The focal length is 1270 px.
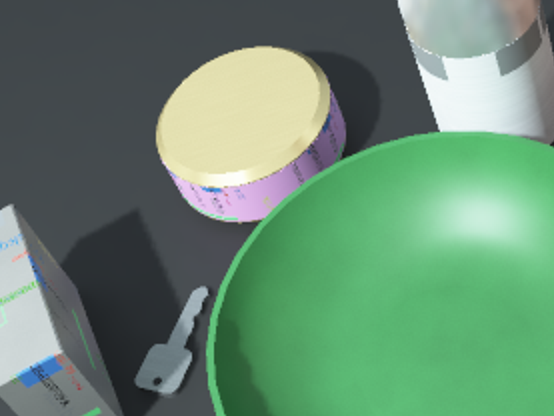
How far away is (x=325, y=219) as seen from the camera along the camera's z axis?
53.8 centimetres

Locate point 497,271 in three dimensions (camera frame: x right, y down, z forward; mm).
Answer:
(91, 26, 522)

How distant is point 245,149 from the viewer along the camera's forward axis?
0.566 meters

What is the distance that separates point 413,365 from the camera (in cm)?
50.8

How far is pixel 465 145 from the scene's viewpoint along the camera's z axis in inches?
20.64

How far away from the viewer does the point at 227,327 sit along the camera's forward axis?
50.8cm

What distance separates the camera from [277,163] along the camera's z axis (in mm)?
557

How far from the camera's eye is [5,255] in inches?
20.73

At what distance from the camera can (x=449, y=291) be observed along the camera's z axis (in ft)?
1.720

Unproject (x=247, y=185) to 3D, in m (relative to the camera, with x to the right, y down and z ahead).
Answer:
(-0.013, -0.010, 0.559)

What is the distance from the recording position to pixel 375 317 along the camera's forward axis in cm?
52.8
